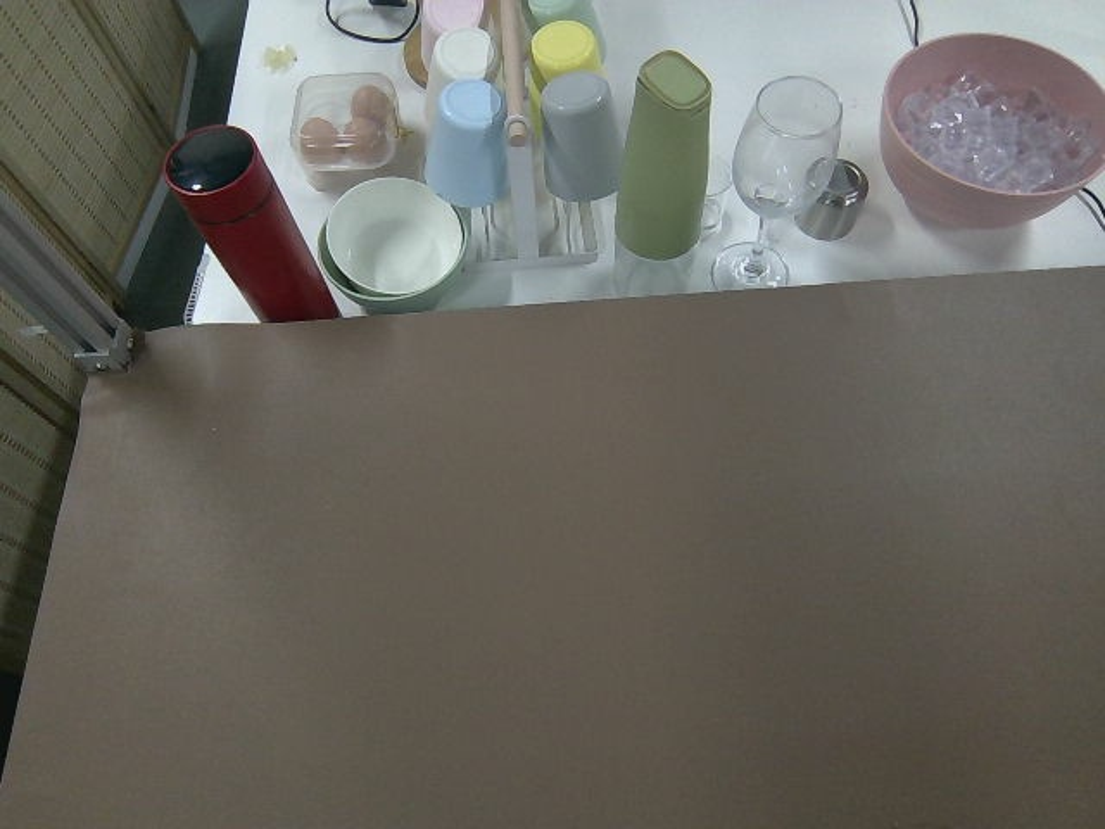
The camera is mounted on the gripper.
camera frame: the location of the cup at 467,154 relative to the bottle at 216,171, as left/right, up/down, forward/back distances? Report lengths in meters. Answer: 0.158 metres to the right / 0.046 metres up / 0.104 metres forward
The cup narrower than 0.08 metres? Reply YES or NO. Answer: YES
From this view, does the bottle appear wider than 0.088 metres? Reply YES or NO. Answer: NO
